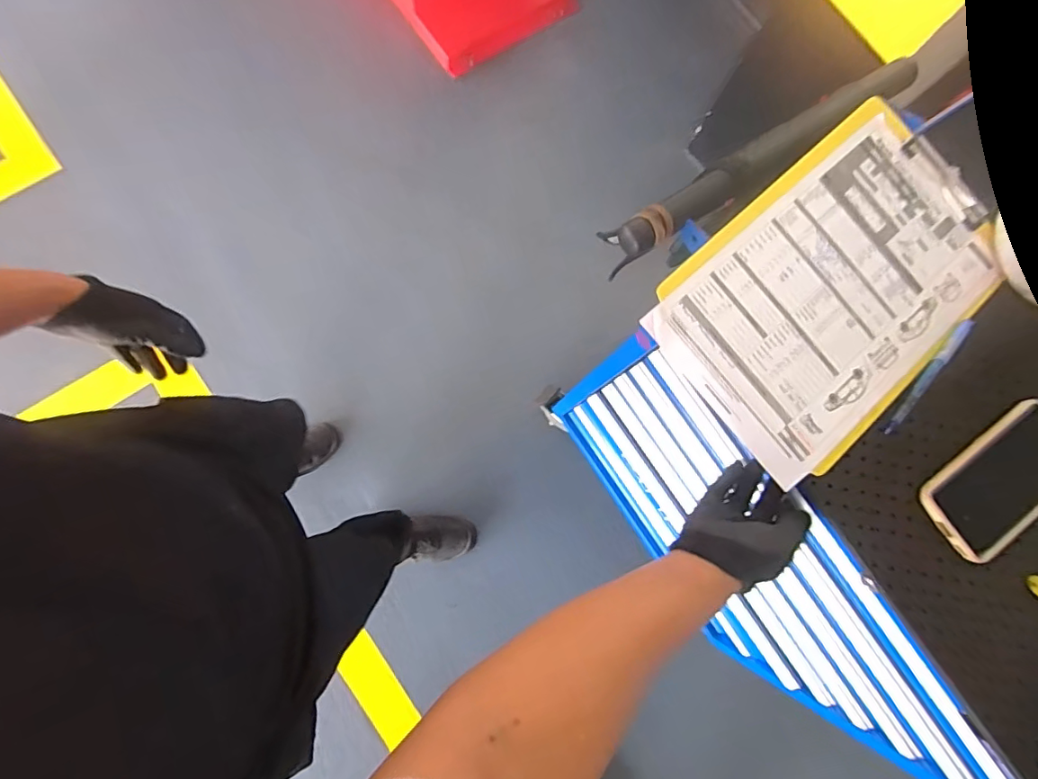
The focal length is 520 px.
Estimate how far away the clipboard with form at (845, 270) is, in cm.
51.2
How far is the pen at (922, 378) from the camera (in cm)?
51.4
